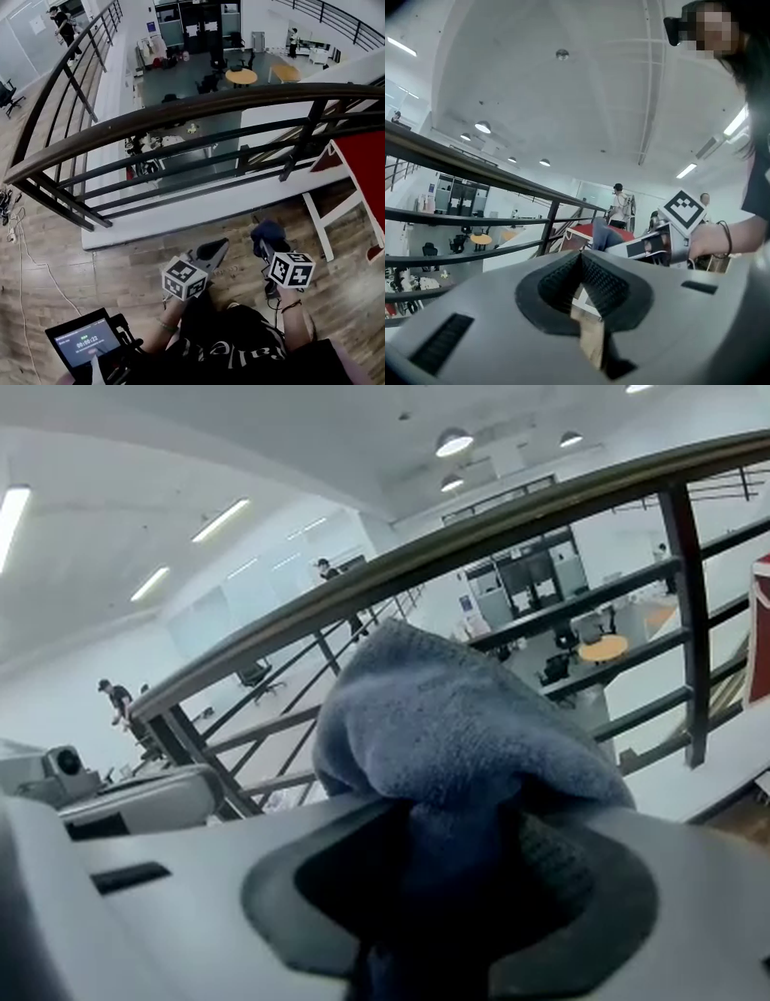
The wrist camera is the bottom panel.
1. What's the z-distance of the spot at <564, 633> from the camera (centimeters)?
633.5 centimeters
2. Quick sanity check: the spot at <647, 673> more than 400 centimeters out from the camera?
Nope
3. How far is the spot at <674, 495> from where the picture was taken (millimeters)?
343 millimeters
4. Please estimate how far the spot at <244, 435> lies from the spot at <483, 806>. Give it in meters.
2.541 meters
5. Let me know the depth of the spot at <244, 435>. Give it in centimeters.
153.8 centimeters
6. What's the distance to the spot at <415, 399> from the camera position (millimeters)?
2974 millimeters
